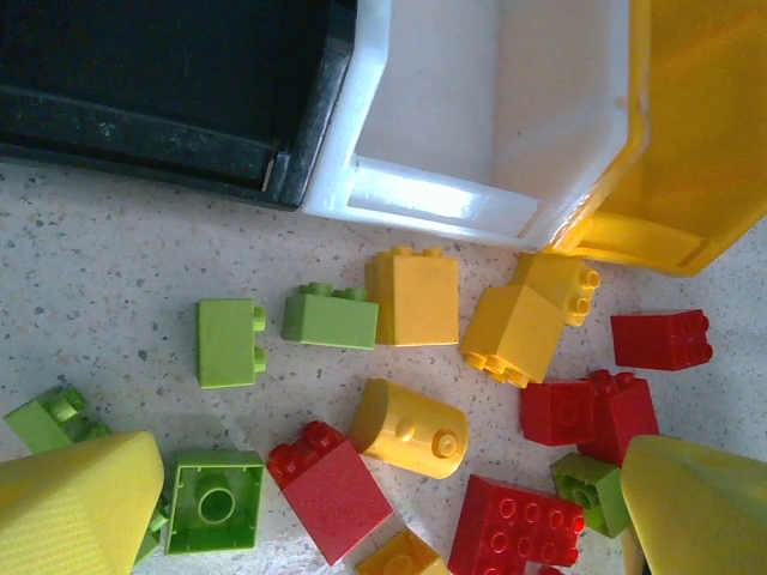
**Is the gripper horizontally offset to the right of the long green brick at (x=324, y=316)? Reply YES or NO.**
YES.

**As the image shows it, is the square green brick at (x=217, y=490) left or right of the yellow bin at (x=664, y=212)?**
Left.

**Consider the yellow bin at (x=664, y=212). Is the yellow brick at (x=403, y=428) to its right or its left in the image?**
Left.

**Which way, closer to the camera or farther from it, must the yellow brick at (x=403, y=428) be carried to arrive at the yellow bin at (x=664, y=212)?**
Farther.

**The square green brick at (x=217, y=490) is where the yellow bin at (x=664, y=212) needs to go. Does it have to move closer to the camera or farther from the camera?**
Closer.

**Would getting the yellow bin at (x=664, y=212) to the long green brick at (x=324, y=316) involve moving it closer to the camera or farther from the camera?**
Closer.

